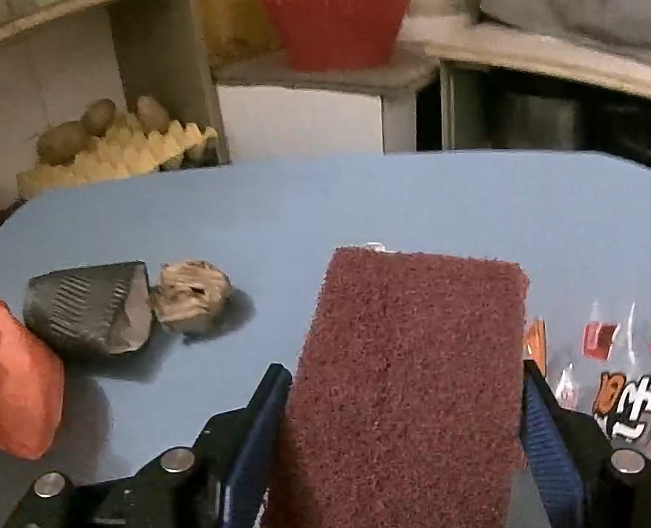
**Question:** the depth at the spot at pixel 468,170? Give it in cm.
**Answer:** 38.0cm.

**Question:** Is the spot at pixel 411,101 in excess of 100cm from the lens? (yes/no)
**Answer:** No.

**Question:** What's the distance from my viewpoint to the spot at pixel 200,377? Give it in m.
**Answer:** 0.248m.

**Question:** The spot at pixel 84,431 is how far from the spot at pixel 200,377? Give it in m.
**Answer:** 0.080m.

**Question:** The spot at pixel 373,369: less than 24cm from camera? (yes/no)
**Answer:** Yes.

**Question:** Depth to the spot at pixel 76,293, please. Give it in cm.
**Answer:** 24.8cm.

